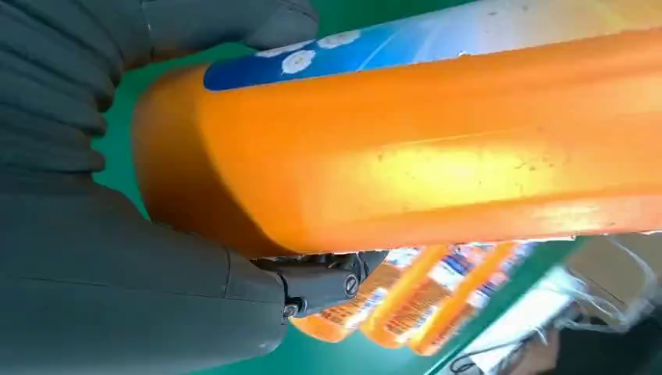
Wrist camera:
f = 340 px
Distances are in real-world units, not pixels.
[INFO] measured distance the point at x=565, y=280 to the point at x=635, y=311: 0.113 m
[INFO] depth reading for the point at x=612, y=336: 0.667 m
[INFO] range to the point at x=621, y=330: 0.647 m
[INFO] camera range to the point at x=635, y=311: 0.618 m
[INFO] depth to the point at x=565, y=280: 0.675 m
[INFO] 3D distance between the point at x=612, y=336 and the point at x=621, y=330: 0.029 m
